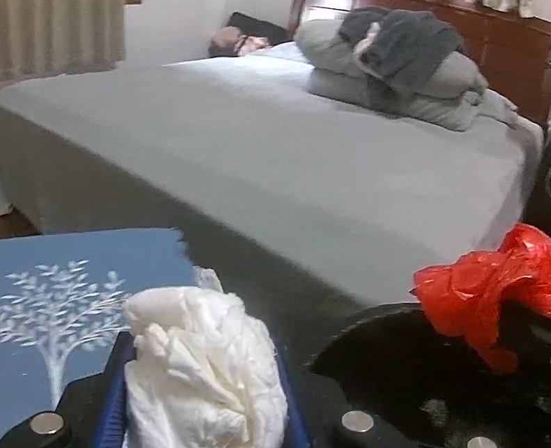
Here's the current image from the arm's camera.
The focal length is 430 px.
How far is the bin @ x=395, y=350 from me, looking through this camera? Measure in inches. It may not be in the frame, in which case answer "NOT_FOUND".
16.2 in
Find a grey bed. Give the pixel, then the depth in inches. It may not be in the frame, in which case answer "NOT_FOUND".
x=270, y=162, 35.4 in
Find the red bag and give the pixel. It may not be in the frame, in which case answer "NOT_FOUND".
x=506, y=294
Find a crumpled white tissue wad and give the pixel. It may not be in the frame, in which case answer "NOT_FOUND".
x=205, y=399
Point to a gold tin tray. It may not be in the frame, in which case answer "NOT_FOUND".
NOT_FOUND
